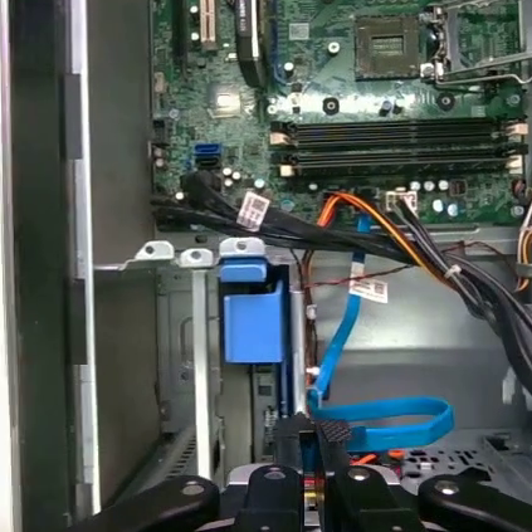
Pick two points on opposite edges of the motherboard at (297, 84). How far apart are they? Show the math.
True size ≈ 24.4 cm
Endpoints: (152, 84), (520, 84)
Size in the image = 520 - 152 = 368 px
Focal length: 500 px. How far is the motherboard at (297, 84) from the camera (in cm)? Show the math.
Distance from the camera = focal length · true size / size in the image = 500 · 24.4 / 368 = 33.2 cm
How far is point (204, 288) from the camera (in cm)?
19.7
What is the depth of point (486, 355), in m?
0.343
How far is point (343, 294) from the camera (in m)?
0.349
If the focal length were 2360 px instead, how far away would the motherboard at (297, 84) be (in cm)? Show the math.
Distance from the camera = focal length · true size / size in the image = 2360 · 24.4 / 368 = 156.5 cm
